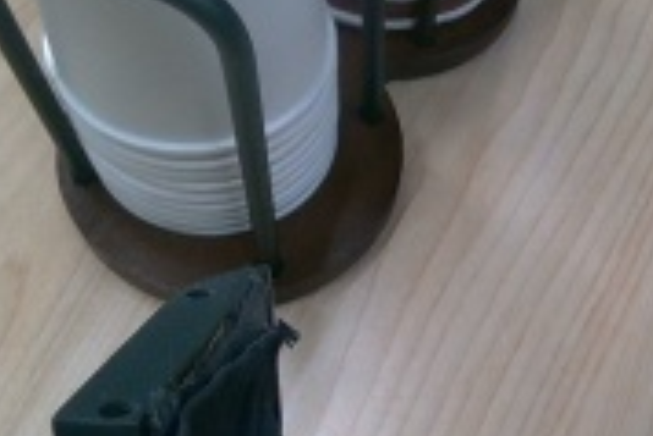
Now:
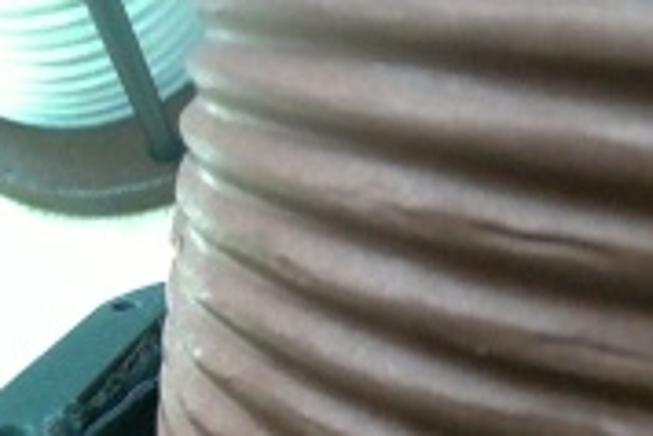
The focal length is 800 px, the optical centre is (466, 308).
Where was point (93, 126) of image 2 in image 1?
[210, 236]
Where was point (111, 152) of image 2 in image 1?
[222, 259]
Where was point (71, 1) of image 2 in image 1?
[226, 154]
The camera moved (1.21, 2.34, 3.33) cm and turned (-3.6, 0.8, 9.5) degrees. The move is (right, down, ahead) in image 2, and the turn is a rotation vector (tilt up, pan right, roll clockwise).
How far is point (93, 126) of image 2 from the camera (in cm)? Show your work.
In image 1: (210, 236)
Lens distortion: small
Corrected for the turn = (210, 236) rotated by (3.6, -0.8, -9.5) degrees = (183, 230)
Parallax in y = 230 − 126 = 104 px
Pixels from centre = 230 − 308 = -78 px
Depth = (focal length × move down − pixels from centre × move ahead) / parallax = (800 × 2.34 − (-78) × 3.33) / 104 = (1872 − (-259.74)) / 104 = 2131.74 / 104 = 20.5 cm
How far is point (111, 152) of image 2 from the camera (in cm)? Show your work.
In image 1: (222, 259)
Lens distortion: small
Corrected for the turn = (222, 259) rotated by (3.6, -0.8, -9.5) degrees = (200, 251)
Parallax in y = 251 − 152 = 99 px
Pixels from centre = 251 − 308 = -57 px
Depth = (focal length × move down − pixels from centre × move ahead) / parallax = (800 × 2.34 − (-57) × 3.33) / 99 = (1872 − (-189.81)) / 99 = 2061.81 / 99 = 20.8 cm
